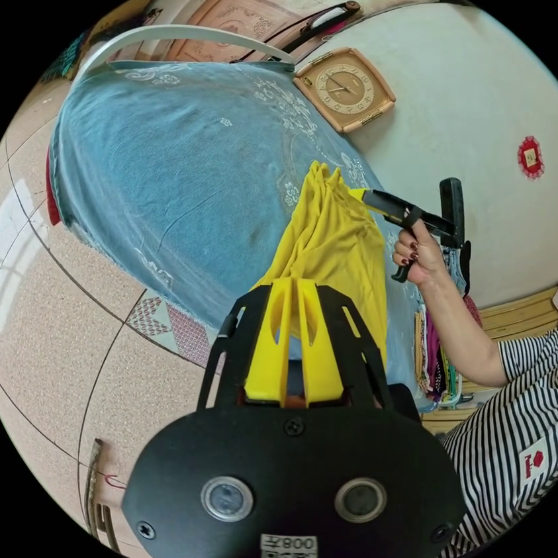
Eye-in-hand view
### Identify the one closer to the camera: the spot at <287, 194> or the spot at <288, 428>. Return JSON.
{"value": "spot at <288, 428>"}

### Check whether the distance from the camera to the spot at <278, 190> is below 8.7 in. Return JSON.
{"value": false}

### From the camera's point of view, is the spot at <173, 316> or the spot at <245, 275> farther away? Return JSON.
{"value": "spot at <173, 316>"}

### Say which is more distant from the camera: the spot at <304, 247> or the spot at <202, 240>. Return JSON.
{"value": "spot at <304, 247>"}

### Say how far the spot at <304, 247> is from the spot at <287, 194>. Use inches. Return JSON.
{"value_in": 4.5}

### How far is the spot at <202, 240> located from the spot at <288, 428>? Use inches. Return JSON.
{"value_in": 8.4}

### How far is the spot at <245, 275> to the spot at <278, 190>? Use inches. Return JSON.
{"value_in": 6.7}

